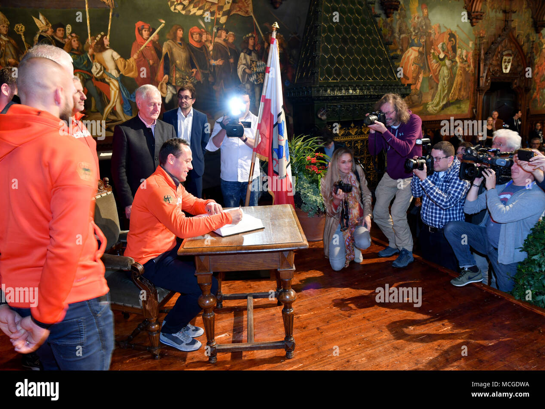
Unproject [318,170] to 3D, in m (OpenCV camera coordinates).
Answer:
(0.64, -0.48, 5.53)

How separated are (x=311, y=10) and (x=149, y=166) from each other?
17.9ft

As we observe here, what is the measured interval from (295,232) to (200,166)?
2023 mm

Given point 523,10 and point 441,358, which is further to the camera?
point 523,10

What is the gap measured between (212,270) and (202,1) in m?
6.14

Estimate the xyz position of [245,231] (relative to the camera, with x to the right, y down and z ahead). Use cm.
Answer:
(-20, 20, 287)

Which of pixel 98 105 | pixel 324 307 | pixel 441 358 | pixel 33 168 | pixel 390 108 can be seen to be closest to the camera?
pixel 33 168

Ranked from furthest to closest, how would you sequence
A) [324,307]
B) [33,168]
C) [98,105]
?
[98,105]
[324,307]
[33,168]

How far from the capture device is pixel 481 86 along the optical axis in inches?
431

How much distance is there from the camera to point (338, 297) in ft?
12.5

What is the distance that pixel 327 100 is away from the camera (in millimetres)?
7348

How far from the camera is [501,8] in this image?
1096 centimetres

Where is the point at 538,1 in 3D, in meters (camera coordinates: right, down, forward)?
(7.75, -5.93, 11.47)

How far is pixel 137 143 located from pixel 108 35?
3.87m

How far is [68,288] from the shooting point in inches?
56.7

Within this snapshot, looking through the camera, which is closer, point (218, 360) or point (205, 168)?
point (218, 360)

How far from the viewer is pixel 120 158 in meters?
3.70

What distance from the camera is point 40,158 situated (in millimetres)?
1401

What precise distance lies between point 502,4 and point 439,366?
38.8ft

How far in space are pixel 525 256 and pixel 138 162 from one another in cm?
361

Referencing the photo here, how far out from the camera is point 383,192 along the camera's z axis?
474 centimetres

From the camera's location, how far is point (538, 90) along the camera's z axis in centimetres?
1211

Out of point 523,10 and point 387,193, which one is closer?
point 387,193
